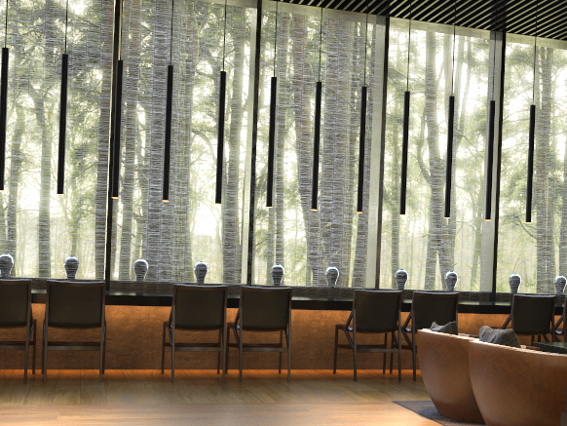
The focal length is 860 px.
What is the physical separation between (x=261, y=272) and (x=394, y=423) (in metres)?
17.3

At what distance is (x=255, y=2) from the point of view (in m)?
9.83

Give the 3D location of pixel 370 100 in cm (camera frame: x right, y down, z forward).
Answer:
(101, -129, 1005)

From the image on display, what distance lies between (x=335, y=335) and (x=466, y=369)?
2678 mm

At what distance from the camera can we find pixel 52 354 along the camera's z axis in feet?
25.9

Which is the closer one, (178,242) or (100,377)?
(100,377)

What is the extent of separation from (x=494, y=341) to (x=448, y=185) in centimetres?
406

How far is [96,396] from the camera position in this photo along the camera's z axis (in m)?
6.43

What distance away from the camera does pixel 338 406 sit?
20.4 feet

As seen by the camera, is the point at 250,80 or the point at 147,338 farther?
the point at 250,80

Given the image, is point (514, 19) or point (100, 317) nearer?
point (100, 317)

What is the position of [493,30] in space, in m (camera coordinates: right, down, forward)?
(2.52, -2.19, 10.35)

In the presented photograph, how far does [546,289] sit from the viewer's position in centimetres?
2470

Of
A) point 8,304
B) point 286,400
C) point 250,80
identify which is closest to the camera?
point 286,400

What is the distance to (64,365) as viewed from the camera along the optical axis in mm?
7925

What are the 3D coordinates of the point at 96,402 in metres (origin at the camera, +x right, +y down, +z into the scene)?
(-1.32, 1.34, 6.17)

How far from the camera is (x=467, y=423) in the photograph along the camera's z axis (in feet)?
18.4

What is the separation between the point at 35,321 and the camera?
7512 mm

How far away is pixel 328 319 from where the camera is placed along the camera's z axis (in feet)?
27.9

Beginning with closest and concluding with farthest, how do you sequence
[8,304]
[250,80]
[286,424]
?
[286,424]
[8,304]
[250,80]

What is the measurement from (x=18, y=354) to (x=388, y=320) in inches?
131

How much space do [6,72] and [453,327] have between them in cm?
467

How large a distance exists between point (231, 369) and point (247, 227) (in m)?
1.94
